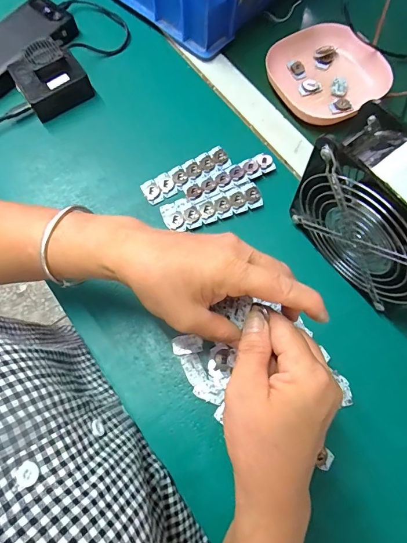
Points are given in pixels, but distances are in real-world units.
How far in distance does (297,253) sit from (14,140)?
37.3 centimetres

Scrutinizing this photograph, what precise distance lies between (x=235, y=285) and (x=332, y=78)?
0.385 meters

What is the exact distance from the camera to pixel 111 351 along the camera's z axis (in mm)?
366

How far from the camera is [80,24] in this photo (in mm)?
502

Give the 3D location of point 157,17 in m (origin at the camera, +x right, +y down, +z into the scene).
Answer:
(-0.061, -0.338, 0.483)

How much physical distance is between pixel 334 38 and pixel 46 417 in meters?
0.544

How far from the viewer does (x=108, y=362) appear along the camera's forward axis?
361 mm

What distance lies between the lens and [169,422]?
0.343 m

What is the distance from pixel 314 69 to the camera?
0.476 m

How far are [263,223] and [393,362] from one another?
0.643 feet

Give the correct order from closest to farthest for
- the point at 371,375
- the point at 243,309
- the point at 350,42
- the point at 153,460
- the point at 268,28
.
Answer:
the point at 243,309, the point at 153,460, the point at 371,375, the point at 350,42, the point at 268,28

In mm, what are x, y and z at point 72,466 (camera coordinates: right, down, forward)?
(-84, 124, 230)

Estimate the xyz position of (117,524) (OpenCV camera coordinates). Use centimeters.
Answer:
(-5.1, 15.1, 21.7)

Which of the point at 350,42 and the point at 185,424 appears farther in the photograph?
the point at 350,42

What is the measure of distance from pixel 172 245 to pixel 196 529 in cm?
26.1

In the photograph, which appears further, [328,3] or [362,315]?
[328,3]

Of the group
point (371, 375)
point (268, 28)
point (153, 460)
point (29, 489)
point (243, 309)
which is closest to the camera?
point (29, 489)

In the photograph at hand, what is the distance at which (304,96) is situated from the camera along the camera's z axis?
46.7 centimetres

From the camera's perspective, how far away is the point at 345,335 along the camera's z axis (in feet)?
1.208

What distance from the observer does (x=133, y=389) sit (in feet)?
1.161

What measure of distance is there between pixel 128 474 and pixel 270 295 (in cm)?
16.3

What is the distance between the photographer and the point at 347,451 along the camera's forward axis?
1.101 feet
